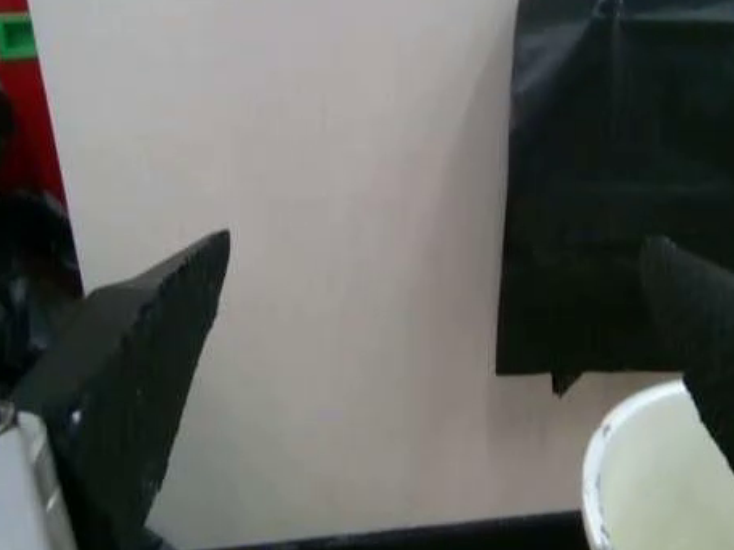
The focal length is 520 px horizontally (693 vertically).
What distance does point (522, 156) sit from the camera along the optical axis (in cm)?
42.9

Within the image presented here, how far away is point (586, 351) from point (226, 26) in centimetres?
40.4

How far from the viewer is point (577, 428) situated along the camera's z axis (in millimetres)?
588

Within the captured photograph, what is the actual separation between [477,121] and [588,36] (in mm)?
121

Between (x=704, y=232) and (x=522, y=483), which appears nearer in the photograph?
(x=704, y=232)

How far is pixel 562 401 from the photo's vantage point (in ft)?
1.904

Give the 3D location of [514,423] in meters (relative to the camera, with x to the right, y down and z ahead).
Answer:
(0.168, 0.126, 0.587)

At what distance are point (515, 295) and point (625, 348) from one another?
0.380ft

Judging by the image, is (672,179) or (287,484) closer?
(672,179)

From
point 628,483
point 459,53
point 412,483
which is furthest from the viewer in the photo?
point 412,483

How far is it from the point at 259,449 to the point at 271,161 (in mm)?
243

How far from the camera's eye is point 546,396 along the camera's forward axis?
57.9cm

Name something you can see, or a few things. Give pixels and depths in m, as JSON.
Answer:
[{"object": "bin", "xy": [701, 505], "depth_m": 0.396}]

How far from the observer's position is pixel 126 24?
487mm

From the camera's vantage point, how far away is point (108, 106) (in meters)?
0.504

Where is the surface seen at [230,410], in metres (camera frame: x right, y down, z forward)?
(-0.146, 0.111, 0.583)

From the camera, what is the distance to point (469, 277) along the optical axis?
0.544m

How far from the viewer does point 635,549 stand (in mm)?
374
